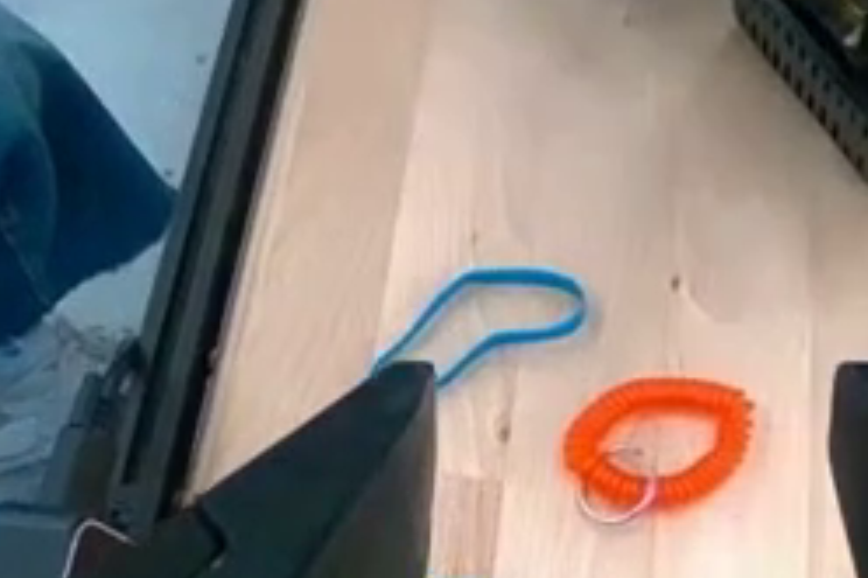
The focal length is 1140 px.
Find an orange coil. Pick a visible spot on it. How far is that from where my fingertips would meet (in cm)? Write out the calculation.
Where the fingertips would meet: at (651, 412), depth ≈ 10.9 cm
Orange coil: at (652, 397), depth ≈ 35.9 cm
Ahead = object depth − fingertip depth = 35.9 − 10.9 = 25.0 cm
Right of the fingertips ≈ 2.5 cm
Down from the fingertips ≈ 3.8 cm
Straight-line distance = √(ahead² + right² + down²) = √(25.0² + 2.5² + 3.8²) = 25.4 cm
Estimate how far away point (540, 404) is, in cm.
36.3
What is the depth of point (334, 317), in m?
0.378
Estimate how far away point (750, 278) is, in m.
0.382
